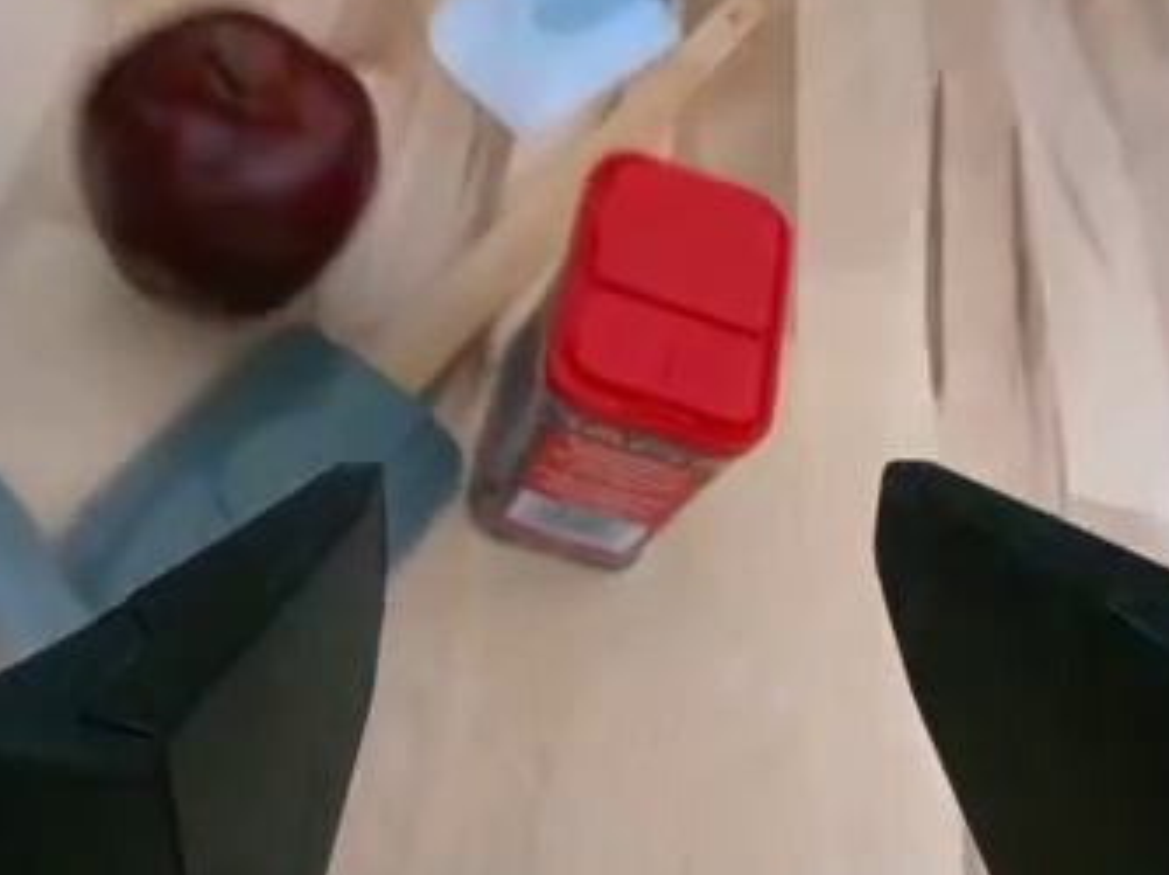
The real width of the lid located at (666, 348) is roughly 1.9 inches.
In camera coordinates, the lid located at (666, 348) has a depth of 9.3 inches.
